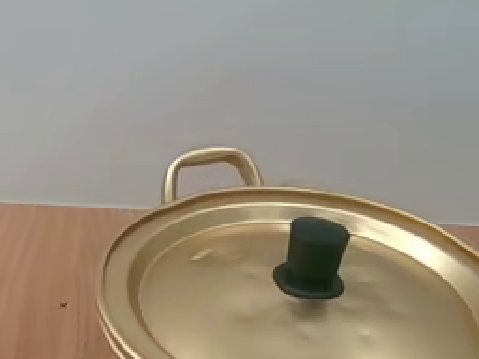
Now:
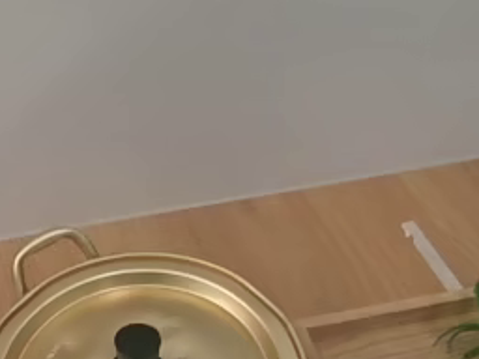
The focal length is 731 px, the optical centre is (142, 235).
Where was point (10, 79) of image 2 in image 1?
[195, 11]
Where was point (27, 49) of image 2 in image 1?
out of view
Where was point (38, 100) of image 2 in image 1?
[219, 42]
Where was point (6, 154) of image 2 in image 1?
[169, 103]
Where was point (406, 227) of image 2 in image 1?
out of view
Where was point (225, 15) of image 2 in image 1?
out of view
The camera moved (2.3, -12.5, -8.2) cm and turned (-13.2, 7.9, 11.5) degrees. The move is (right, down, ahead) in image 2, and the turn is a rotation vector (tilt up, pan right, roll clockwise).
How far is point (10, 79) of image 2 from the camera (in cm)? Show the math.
Same point in image 1: (195, 11)
Lens distortion: small
Corrected for the turn = (195, 11) rotated by (13.2, -7.9, -11.5) degrees = (25, -188)
Disparity in y = -188 - 79 = -267 px
Pixels from centre = -188 - 235 = -423 px
Depth = (focal length * move down - pixels from centre * move ahead) / disparity = (731 * (-12.5) - (-423) * (-8.2)) / (-267) = (-9137.5 - 3468.6) / (-267) = -12606.1 / (-267) = 47.2 cm
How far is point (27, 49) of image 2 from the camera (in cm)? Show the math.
Same point in image 1: out of view, so can't triangulate
Depth: about 45.7 cm
